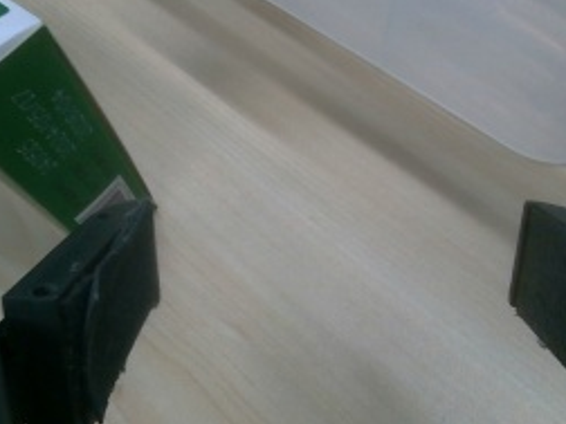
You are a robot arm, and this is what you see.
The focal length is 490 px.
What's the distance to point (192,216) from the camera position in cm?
It's roughly 18 cm from the lens.
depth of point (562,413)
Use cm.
Depth: 15 cm.
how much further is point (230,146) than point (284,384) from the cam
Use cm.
4 cm, approximately.
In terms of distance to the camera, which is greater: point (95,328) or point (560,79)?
That would be point (560,79).
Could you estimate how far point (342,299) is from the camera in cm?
I'd estimate 17 cm.
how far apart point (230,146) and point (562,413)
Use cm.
It comes to 15 cm.
